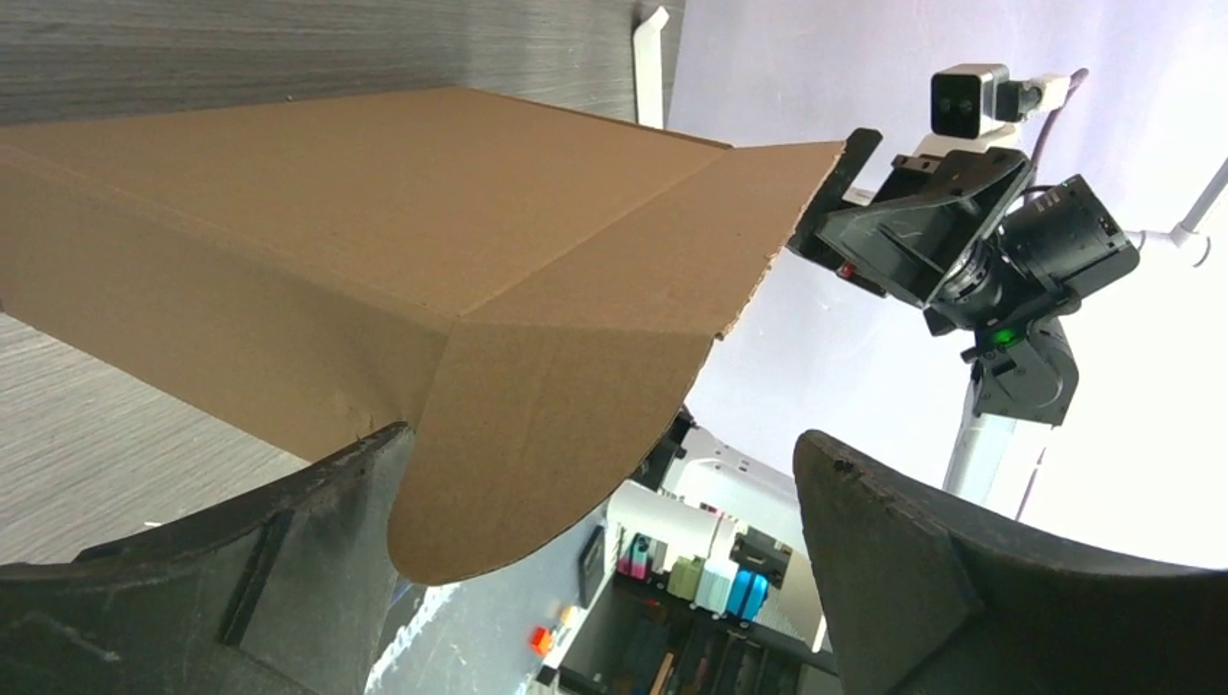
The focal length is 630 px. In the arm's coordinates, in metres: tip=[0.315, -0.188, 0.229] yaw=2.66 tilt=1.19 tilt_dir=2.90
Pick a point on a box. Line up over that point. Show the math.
Box: pixel (462, 261)
Going straight down, the gripper lands at: (36, 260)
Error right in the picture ≈ 0.012 m
Error up in the picture ≈ 0.029 m
Picture right, in the arm's axes = (cos(yaw), sin(yaw)) = (cos(2.66), sin(2.66)) = (-0.886, 0.463)
Picture up, in the arm's axes = (-sin(yaw), cos(yaw)) = (-0.463, -0.886)
Move = error right * picture right + error up * picture up = 0.012 * (-0.886, 0.463) + 0.029 * (-0.463, -0.886) = (-0.024, -0.020) m
New position = tip + move = (0.315, -0.188) + (-0.024, -0.020) = (0.291, -0.208) m
Distance to move = sqrt((-0.024)^2 + (-0.020)^2) = 0.031 m
Already lined up (within 0.02 m)? 0.031 >= 0.02, so no
